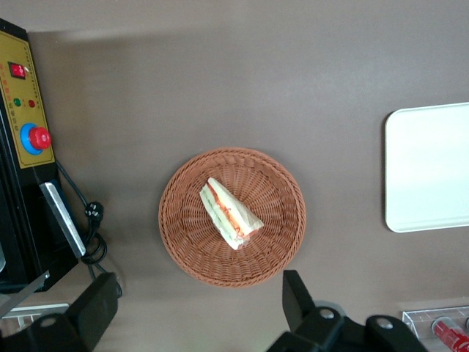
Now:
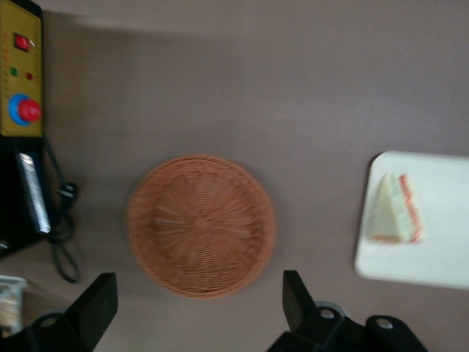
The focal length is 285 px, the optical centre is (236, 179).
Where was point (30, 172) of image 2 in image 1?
[56, 199]
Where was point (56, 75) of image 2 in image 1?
[55, 96]
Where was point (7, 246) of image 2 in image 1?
[48, 275]
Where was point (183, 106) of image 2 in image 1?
[191, 103]
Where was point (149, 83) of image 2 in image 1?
[152, 86]
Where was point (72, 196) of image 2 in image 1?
[98, 214]
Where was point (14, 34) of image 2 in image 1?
[9, 63]
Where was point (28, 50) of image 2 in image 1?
[24, 77]
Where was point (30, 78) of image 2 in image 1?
[32, 105]
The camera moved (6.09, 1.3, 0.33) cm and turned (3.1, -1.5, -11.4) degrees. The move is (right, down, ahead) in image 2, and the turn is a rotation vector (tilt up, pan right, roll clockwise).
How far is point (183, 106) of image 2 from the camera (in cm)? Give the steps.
In image 1: (191, 103)
Lens distortion: small
Corrected for the turn = (191, 103) rotated by (-3.1, 1.5, 11.4) degrees = (213, 113)
Parallax in x = 213 - 183 = 30 px
Pixels from centre = 213 - 236 = -23 px
Depth = (focal length * move right - pixels from centre * move ahead) / parallax = (285 * 6.09 - (-23) * 0.33) / 30 = (1735.65 - (-7.59)) / 30 = 1743.24 / 30 = 58.1 cm
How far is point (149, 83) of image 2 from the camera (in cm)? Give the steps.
In image 1: (152, 86)
Lens distortion: small
Corrected for the turn = (152, 86) rotated by (-3.1, 1.5, 11.4) degrees = (179, 90)
Parallax in x = 179 - 149 = 30 px
Pixels from centre = 179 - 236 = -57 px
Depth = (focal length * move right - pixels from centre * move ahead) / parallax = (285 * 6.09 - (-57) * 0.33) / 30 = (1735.65 - (-18.81)) / 30 = 1754.46 / 30 = 58.5 cm
